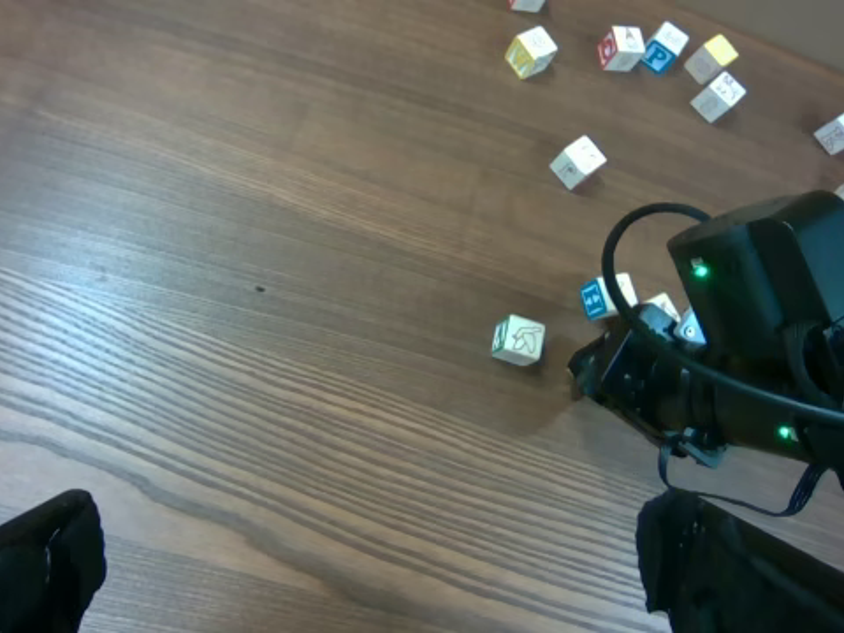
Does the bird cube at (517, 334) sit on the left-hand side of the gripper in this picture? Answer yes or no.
No.

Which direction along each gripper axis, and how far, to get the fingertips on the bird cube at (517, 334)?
Right 4.1 in / down 5.3 in / forward 12.6 in.

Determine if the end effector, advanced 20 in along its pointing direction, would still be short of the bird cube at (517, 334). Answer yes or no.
No.

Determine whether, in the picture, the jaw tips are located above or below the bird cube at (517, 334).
Below.

